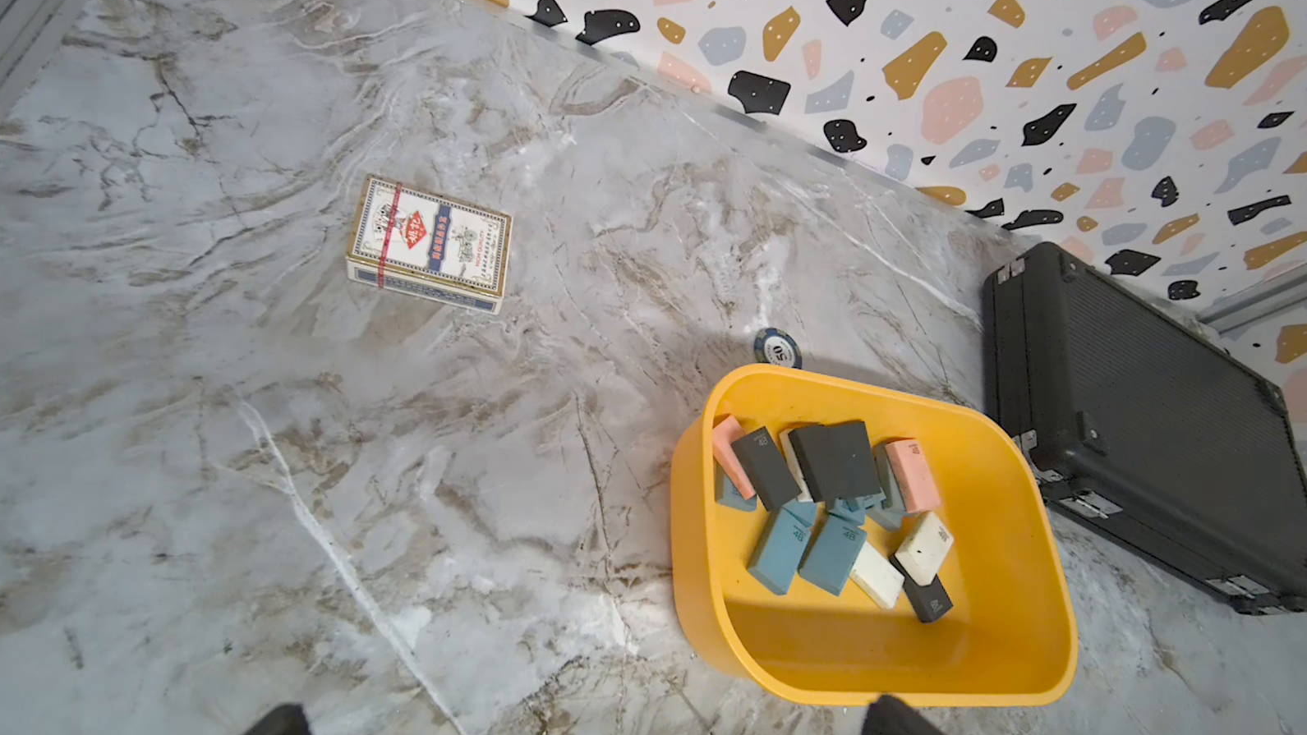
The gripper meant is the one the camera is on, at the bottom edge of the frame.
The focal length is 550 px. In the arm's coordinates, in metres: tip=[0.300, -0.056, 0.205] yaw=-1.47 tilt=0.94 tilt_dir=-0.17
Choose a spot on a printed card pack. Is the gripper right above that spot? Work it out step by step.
Printed card pack: at (430, 244)
Going straight down, the gripper lands at: (449, 697)
Error right in the picture ≈ -0.036 m
Error up in the picture ≈ 0.224 m
Picture right, in the arm's axes = (cos(yaw), sin(yaw)) = (cos(-1.47), sin(-1.47)) = (0.101, -0.995)
Picture up, in the arm's axes = (-sin(yaw), cos(yaw)) = (0.995, 0.101)
Move = error right × picture right + error up × picture up = -0.036 × (0.101, -0.995) + 0.224 × (0.995, 0.101) = (0.219, 0.058) m
New position = tip + move = (0.300, -0.056) + (0.219, 0.058) = (0.519, 0.002) m
Length of the move = √(0.219² + 0.058²) = 0.227 m
Lined up (within 0.02 m)? 0.227 ≥ 0.02, so no
